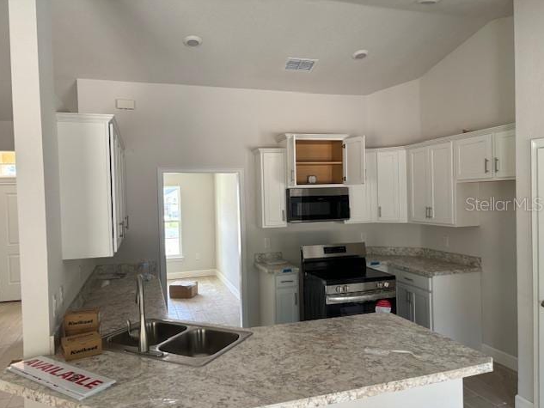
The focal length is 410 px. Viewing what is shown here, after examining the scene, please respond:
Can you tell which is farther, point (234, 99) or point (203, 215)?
point (203, 215)

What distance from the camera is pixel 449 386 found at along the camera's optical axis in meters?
1.83

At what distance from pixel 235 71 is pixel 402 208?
7.87ft

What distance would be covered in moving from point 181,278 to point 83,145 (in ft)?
20.9

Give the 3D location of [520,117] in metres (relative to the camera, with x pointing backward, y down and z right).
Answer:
(-3.01, -0.64, 1.83)

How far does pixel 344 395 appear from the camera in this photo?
150 cm

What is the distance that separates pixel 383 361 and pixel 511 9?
130 inches

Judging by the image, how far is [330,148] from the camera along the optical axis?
4.75 meters

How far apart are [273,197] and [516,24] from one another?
2.66m

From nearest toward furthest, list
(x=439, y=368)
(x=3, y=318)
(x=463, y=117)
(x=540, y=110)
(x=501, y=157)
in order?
1. (x=439, y=368)
2. (x=540, y=110)
3. (x=501, y=157)
4. (x=463, y=117)
5. (x=3, y=318)

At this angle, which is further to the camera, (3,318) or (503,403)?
(3,318)

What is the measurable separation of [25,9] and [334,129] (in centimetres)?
369

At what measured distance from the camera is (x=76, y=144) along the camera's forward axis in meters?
2.47

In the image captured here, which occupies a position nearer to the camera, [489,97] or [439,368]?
[439,368]

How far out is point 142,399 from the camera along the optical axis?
147 cm

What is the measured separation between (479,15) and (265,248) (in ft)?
10.3

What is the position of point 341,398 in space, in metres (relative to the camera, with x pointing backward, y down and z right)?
(-1.49, 0.71, 0.26)

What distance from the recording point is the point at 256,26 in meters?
3.47

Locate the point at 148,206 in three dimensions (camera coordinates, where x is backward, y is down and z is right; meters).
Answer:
(-4.39, 0.03, -1.33)

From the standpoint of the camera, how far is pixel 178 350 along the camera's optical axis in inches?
85.1

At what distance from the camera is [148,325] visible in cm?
237

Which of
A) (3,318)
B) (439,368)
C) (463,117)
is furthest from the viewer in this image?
(3,318)

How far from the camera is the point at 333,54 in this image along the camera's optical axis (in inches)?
159
